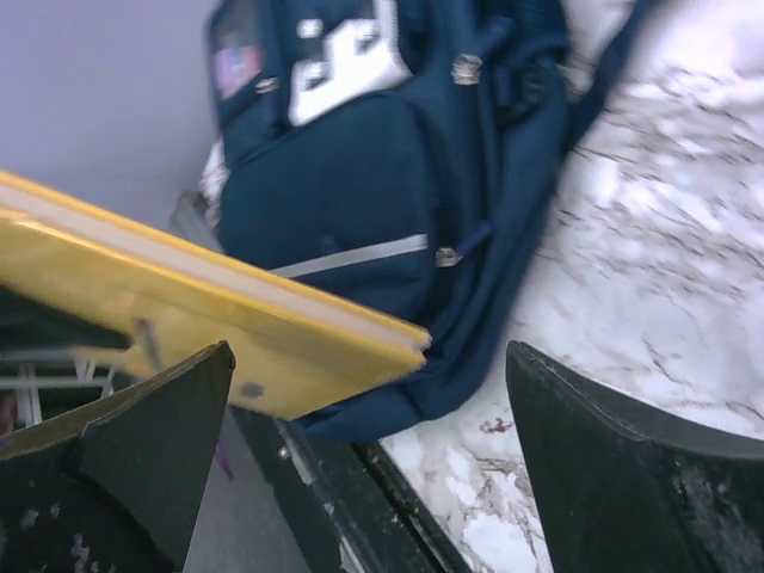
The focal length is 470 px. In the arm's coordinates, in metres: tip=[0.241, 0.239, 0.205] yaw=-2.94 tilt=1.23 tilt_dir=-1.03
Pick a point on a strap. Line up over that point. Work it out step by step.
Strap: pixel (614, 59)
Where the gripper would land: (420, 355)
Offset right in the image: about 0.043 m
Offset up in the image: about 0.181 m
Image right, in the arm's axes = (cos(yaw), sin(yaw)) = (cos(-2.94), sin(-2.94)) = (-0.980, -0.200)
Image up, in the arm's axes = (-sin(yaw), cos(yaw)) = (0.200, -0.980)
Move = offset right * image right + offset up * image up = 0.043 * (-0.980, -0.200) + 0.181 * (0.200, -0.980) = (-0.006, -0.186) m
New position = tip + move = (0.241, 0.239) + (-0.006, -0.186) = (0.235, 0.053) m
Distance to move = sqrt((-0.006)^2 + (-0.186)^2) = 0.186 m
Already lined up (within 0.02 m)? 0.186 >= 0.02, so no
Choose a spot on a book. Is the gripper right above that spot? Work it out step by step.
Book: pixel (312, 349)
Where the gripper would land: (420, 355)
Offset right in the image: about -0.033 m
Offset up in the image: about 0.004 m
Image right, in the arm's axes = (cos(yaw), sin(yaw)) = (cos(-2.94), sin(-2.94)) = (-0.980, -0.200)
Image up, in the arm's axes = (-sin(yaw), cos(yaw)) = (0.200, -0.980)
Move = offset right * image right + offset up * image up = -0.033 * (-0.980, -0.200) + 0.004 * (0.200, -0.980) = (0.033, 0.003) m
New position = tip + move = (0.241, 0.239) + (0.033, 0.003) = (0.274, 0.242) m
Distance to move = sqrt(0.033^2 + 0.003^2) = 0.033 m
Lined up (within 0.02 m)? 0.033 >= 0.02, so no
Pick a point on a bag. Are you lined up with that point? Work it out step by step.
Bag: pixel (399, 134)
Where the gripper would land: (420, 355)
Offset right in the image: about -0.062 m
Offset up in the image: about 0.142 m
Image right, in the arm's axes = (cos(yaw), sin(yaw)) = (cos(-2.94), sin(-2.94)) = (-0.980, -0.200)
Image up, in the arm's axes = (-sin(yaw), cos(yaw)) = (0.200, -0.980)
Move = offset right * image right + offset up * image up = -0.062 * (-0.980, -0.200) + 0.142 * (0.200, -0.980) = (0.089, -0.127) m
New position = tip + move = (0.241, 0.239) + (0.089, -0.127) = (0.330, 0.112) m
Distance to move = sqrt(0.089^2 + (-0.127)^2) = 0.155 m
Lined up (within 0.02 m)? 0.155 >= 0.02, so no
